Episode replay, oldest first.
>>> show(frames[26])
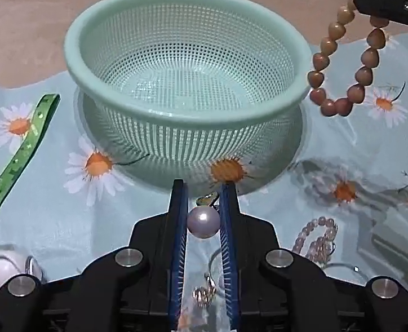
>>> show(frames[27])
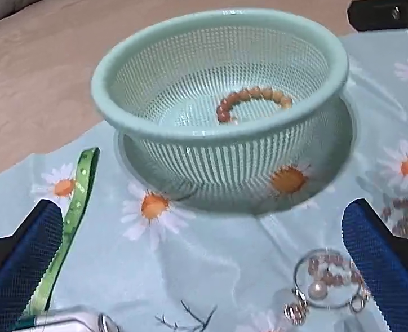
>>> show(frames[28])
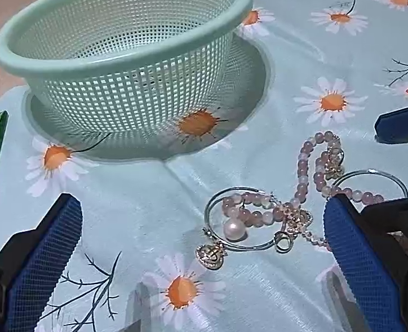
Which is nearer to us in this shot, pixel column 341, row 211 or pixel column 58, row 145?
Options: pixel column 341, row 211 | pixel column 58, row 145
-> pixel column 341, row 211
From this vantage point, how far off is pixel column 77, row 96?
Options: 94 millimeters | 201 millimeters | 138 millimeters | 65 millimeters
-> 201 millimeters
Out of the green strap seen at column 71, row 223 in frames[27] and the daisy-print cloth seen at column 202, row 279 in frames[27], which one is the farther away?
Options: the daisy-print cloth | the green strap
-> the green strap
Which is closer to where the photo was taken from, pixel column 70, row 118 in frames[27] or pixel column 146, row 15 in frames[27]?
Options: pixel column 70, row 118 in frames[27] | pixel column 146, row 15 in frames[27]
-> pixel column 70, row 118 in frames[27]
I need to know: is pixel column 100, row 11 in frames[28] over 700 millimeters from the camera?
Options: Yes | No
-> No
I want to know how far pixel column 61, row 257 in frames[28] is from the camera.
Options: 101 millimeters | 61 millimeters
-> 101 millimeters
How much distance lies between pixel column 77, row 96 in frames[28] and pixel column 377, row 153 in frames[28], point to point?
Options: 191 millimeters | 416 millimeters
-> 191 millimeters
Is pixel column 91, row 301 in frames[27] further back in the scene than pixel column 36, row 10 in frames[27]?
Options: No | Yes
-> No
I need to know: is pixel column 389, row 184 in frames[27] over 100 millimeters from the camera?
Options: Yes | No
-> Yes
